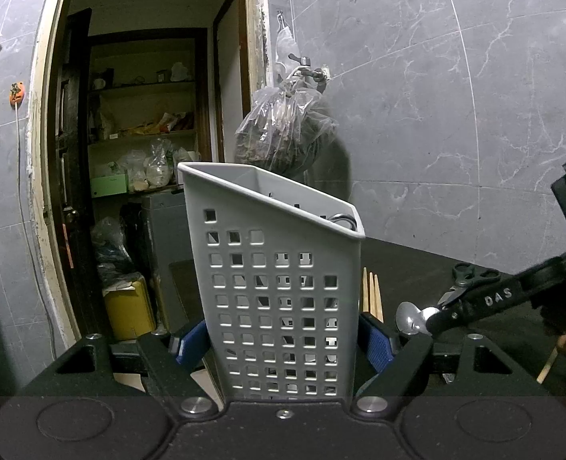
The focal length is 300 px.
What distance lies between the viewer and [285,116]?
0.655m

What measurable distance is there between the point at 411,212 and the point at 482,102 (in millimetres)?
292

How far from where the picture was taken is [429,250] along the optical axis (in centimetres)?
58.6

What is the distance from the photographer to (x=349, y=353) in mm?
123

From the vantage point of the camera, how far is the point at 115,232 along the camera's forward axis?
1683 millimetres

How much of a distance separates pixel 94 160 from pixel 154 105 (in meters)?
0.572

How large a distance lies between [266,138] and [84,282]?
133.0cm

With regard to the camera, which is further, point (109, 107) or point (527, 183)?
point (109, 107)

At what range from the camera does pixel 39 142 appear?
0.646 metres

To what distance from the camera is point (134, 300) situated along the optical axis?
5.167ft

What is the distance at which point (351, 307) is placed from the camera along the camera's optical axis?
0.392ft

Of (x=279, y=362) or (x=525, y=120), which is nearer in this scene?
(x=279, y=362)

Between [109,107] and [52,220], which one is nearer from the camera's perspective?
[52,220]

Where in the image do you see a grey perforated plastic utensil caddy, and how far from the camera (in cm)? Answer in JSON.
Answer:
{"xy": [278, 291], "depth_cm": 12.1}

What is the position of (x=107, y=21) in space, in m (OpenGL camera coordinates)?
(-1.252, 1.523, -1.494)

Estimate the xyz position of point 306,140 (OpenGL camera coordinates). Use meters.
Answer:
(0.054, 0.207, -0.670)

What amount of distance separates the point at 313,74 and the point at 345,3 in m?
0.245

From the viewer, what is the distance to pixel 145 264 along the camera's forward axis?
1.692 m
